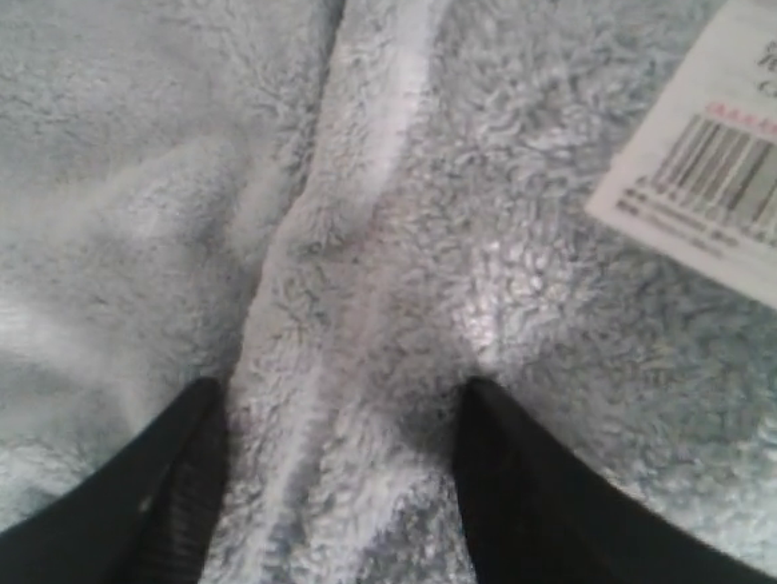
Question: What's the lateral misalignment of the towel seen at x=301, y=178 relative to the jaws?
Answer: left by 9 mm

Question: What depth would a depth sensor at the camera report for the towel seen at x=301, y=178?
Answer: about 133 mm

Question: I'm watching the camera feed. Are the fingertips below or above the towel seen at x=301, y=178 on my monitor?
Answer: below

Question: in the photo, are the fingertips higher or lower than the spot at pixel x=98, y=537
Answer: higher

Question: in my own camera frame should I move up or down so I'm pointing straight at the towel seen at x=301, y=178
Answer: up

